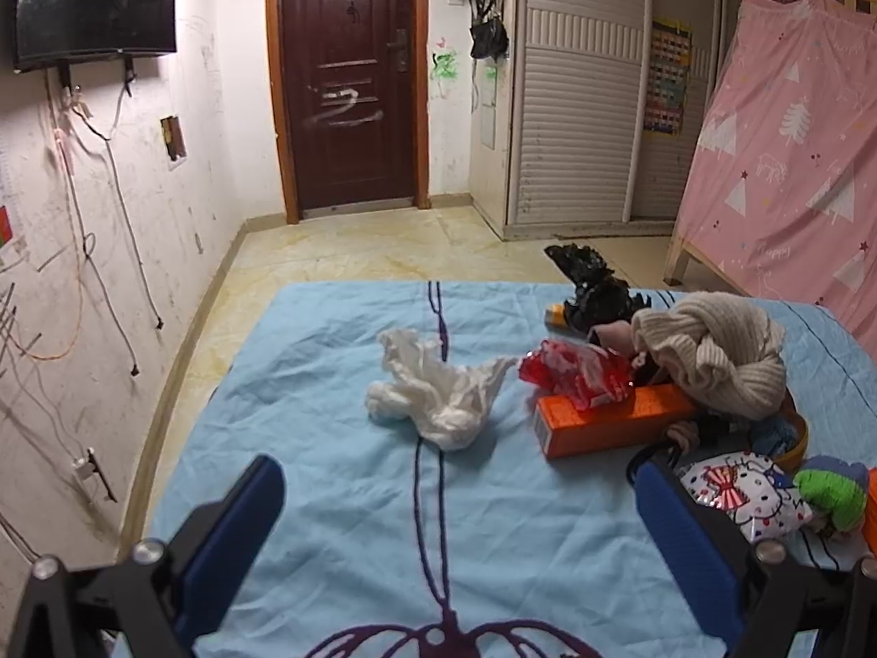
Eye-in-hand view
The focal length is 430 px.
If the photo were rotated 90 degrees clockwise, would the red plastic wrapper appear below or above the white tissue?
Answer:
Below.
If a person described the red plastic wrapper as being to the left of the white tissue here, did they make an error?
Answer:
Yes.
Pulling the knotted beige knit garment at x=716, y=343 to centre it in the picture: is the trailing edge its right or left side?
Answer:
Right.
